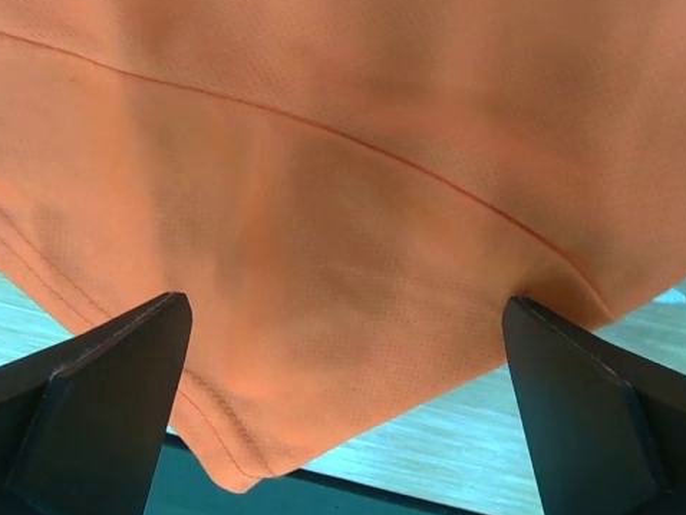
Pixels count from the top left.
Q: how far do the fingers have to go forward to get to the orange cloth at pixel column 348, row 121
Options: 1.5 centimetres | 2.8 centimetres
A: 2.8 centimetres
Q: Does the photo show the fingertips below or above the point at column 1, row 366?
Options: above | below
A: above
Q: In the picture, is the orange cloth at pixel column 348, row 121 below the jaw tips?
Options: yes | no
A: no
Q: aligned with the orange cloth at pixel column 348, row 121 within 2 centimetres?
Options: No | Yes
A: No
